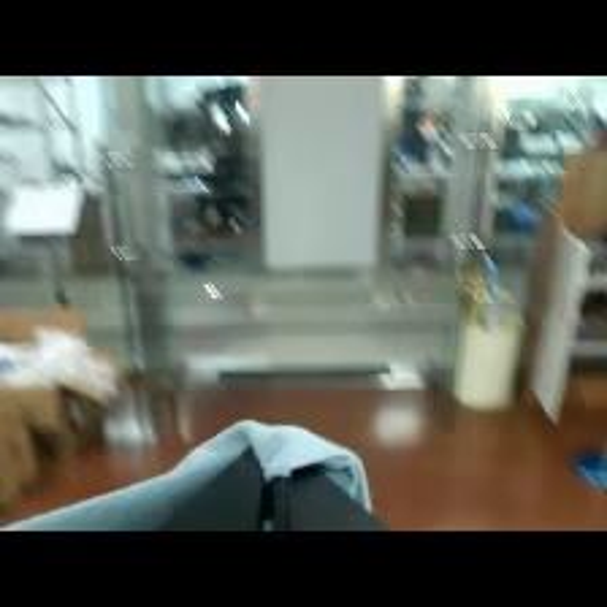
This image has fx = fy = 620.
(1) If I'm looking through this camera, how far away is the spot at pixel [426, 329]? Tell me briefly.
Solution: The distance between the lens and the spot at pixel [426, 329] is 2.73 m.
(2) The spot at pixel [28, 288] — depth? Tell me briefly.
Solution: The camera is separated from the spot at pixel [28, 288] by 2.70 m.
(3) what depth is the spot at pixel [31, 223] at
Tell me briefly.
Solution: From where the picture was taken, the spot at pixel [31, 223] is about 2.52 m away.
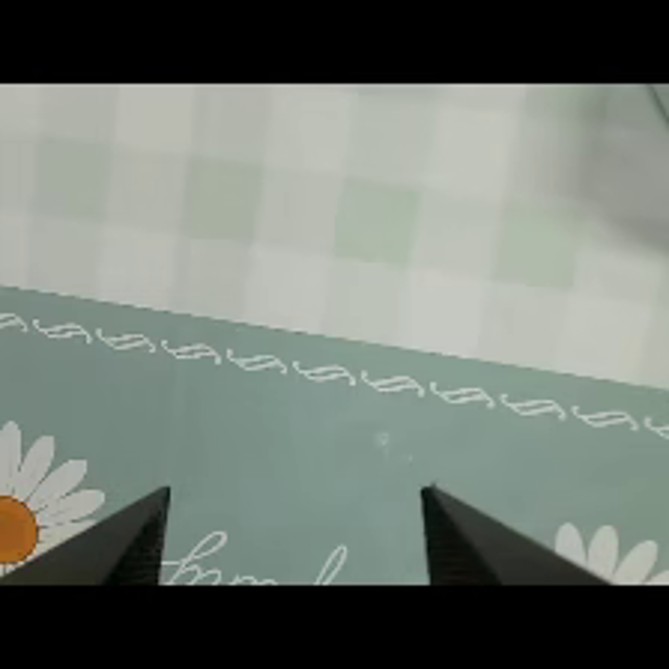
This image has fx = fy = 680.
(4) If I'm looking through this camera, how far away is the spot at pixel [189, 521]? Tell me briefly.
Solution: The distance between the lens and the spot at pixel [189, 521] is 0.37 m.
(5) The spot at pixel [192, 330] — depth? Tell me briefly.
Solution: The camera is separated from the spot at pixel [192, 330] by 0.36 m.
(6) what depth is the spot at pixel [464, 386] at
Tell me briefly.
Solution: From where the picture was taken, the spot at pixel [464, 386] is about 0.35 m away.
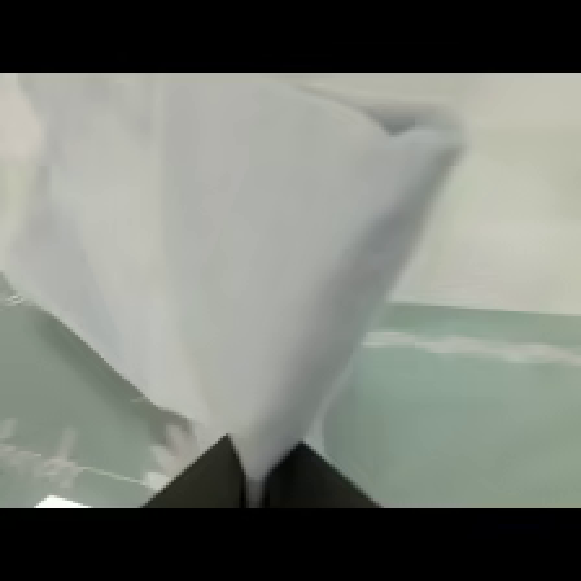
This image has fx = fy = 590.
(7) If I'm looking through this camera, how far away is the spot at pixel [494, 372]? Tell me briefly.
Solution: The distance between the lens and the spot at pixel [494, 372] is 0.28 m.
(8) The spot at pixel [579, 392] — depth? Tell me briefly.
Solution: The camera is separated from the spot at pixel [579, 392] by 0.26 m.
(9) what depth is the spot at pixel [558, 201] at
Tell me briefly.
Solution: From where the picture was taken, the spot at pixel [558, 201] is about 0.24 m away.
